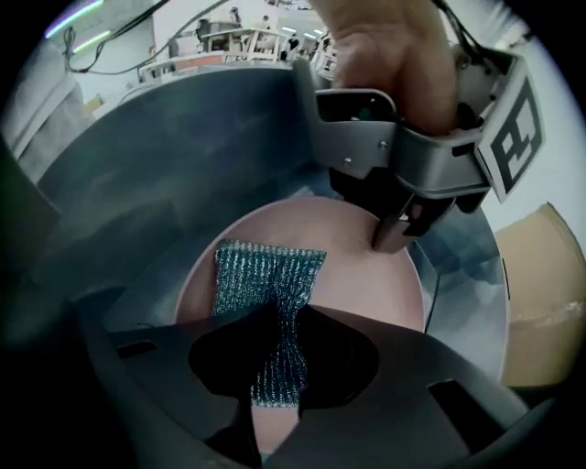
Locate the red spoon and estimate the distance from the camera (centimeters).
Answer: Not visible.
